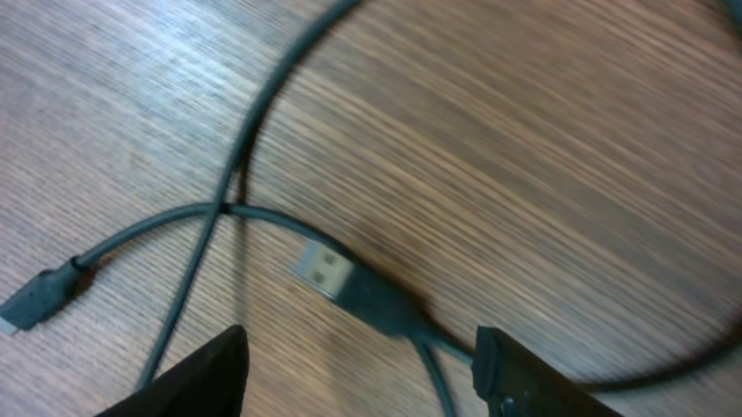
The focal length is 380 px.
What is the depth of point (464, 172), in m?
0.120
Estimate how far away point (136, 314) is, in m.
0.132
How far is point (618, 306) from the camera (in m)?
0.118
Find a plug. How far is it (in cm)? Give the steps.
Location: (44, 294)
Endpoints: (27, 281), (53, 313)
Apparent span = sqrt((53 - 27)**2 + (313 - 281)**2) = 41 px
Physical span ~ 1.4 cm
Distance from the camera = focal length * physical span / apparent span = 380 * 1.4 / 41 = 13.0 cm
